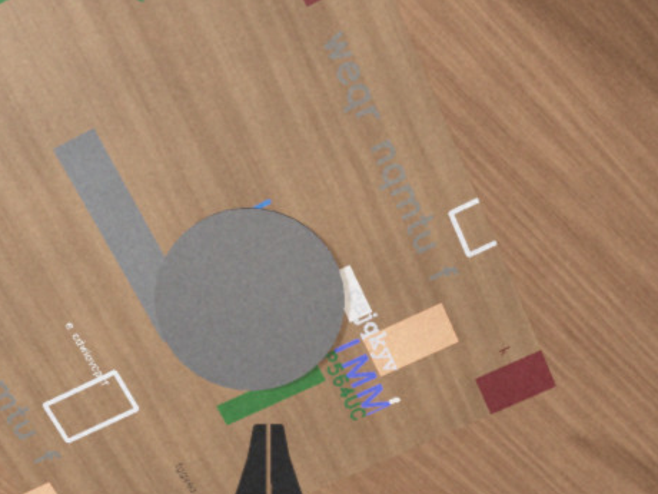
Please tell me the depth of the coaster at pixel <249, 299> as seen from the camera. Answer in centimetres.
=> 30.5 cm
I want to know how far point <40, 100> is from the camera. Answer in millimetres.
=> 279 mm
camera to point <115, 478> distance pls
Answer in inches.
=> 12.8 in
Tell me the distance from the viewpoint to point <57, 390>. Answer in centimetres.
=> 31.2 cm
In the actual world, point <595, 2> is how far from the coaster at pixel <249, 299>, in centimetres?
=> 22.4 cm
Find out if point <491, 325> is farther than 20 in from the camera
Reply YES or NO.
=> NO
